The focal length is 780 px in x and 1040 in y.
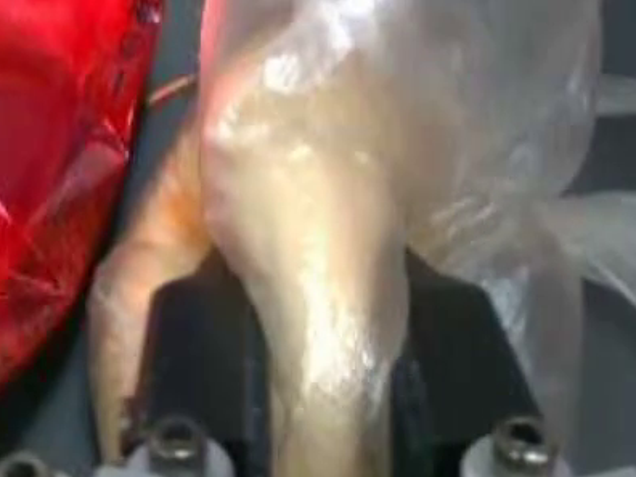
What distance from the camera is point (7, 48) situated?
145mm

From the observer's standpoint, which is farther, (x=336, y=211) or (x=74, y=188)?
(x=74, y=188)

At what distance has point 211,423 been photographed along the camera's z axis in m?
0.089

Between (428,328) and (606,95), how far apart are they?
9.7 centimetres

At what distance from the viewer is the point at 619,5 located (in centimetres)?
20.0

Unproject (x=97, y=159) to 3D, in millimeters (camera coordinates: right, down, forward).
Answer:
(-46, -12, 156)

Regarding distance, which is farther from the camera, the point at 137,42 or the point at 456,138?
the point at 137,42

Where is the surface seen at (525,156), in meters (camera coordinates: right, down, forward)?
(0.034, -0.010, 0.134)

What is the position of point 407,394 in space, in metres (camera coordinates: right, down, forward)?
(0.011, 0.014, 0.097)

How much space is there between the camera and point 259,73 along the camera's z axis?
0.115 m

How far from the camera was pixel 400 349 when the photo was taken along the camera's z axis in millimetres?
103

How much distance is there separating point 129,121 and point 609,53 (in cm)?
11.2

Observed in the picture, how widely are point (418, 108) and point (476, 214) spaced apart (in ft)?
0.056

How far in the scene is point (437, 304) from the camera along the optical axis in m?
0.108

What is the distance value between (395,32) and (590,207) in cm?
5.9

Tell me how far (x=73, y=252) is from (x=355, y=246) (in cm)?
6.8

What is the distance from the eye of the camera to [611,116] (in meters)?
0.177

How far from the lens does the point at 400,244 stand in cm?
11.2

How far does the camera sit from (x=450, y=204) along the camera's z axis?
12.5cm

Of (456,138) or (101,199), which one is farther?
(101,199)

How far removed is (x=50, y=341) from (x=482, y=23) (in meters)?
0.094
